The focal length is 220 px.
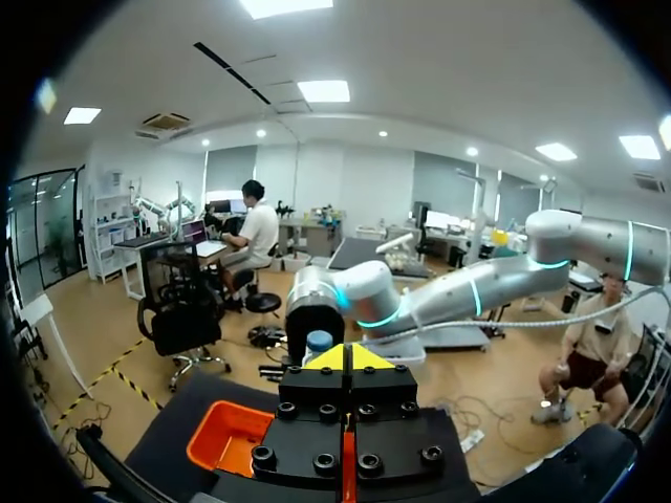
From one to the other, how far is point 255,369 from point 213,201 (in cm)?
478.0

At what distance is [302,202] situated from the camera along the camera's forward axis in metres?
4.799

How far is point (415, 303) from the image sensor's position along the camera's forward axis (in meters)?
0.409

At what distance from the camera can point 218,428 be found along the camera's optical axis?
0.288m

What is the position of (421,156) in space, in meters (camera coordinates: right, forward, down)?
(1.754, 4.537, -2.435)

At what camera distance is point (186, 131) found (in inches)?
112.53

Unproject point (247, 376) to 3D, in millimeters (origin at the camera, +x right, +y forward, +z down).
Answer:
(-725, 1373, 850)

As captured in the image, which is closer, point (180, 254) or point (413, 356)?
point (180, 254)

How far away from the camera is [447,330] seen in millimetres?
1965

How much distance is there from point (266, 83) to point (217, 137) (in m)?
2.519

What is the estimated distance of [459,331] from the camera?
6.362 feet

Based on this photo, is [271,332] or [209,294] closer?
[209,294]

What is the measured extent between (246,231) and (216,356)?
1210mm

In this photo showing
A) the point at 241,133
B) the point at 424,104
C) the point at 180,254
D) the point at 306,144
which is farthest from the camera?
the point at 306,144

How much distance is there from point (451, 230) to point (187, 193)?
661.1 cm

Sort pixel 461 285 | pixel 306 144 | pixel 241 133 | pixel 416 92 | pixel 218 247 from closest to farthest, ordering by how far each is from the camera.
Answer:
pixel 461 285
pixel 218 247
pixel 416 92
pixel 241 133
pixel 306 144

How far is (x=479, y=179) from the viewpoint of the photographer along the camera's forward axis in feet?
5.624

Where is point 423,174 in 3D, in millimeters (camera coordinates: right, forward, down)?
(1775, 4655, -2019)

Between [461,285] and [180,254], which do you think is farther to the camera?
[180,254]

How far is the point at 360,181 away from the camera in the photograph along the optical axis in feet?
15.419

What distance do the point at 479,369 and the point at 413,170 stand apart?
4.367 metres

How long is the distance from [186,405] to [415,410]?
57.4cm

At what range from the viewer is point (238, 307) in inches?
88.46
